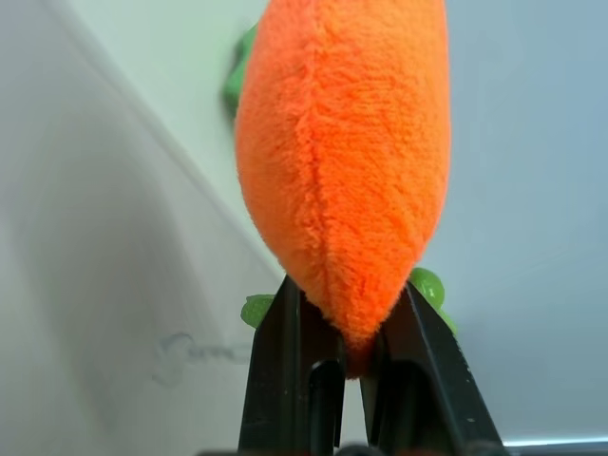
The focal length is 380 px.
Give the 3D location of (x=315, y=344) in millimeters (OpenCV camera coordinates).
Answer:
(2, 19, 60)

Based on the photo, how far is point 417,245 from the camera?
6.4cm

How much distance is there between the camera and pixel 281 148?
0.06 meters

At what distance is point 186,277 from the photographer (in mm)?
239

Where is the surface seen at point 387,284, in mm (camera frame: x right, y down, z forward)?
(14, 9, 62)

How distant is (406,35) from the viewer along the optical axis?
0.06m

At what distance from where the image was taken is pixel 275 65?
62 millimetres

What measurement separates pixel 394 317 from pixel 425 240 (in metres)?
0.01

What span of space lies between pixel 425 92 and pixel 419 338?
0.04 meters

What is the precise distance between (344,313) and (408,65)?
0.138 feet

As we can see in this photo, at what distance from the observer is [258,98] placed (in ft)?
0.21

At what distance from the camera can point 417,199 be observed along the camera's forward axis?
0.06 m

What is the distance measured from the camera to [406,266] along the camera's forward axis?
6.4cm

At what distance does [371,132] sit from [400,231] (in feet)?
0.05

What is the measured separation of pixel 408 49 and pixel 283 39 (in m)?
0.02

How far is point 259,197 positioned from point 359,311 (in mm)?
25

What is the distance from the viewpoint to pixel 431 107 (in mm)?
63

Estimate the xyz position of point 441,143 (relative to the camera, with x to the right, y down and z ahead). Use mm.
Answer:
(24, -15, 65)
